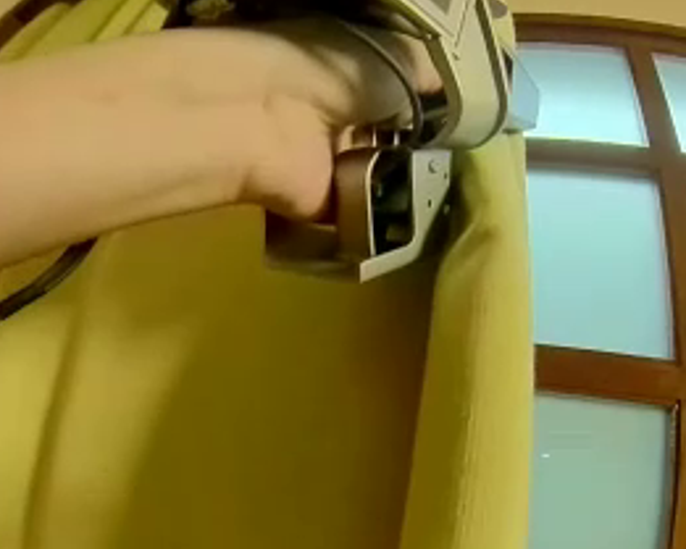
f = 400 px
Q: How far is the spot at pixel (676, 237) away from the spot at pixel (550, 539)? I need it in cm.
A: About 31.6 centimeters
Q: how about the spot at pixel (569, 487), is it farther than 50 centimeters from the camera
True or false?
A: False
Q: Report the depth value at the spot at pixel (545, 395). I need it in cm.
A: About 29.2 centimeters
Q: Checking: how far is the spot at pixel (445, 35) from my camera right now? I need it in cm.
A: About 11.8 centimeters
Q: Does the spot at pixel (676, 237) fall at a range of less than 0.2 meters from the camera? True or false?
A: False
